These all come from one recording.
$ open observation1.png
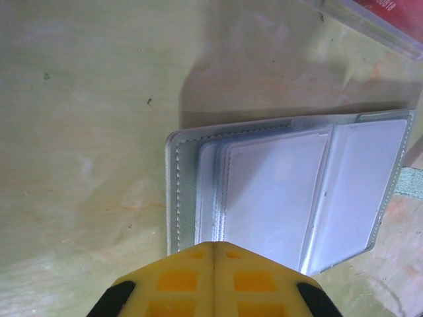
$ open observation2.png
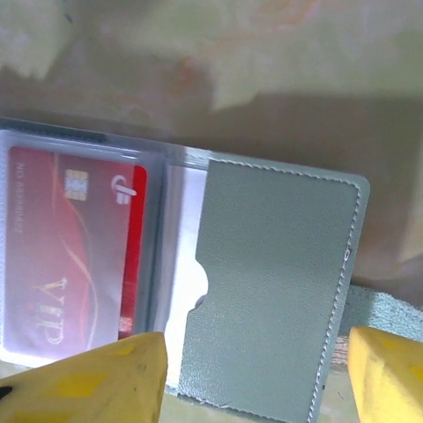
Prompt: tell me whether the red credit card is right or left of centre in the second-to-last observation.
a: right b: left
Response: a

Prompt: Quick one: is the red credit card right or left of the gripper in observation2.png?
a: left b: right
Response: a

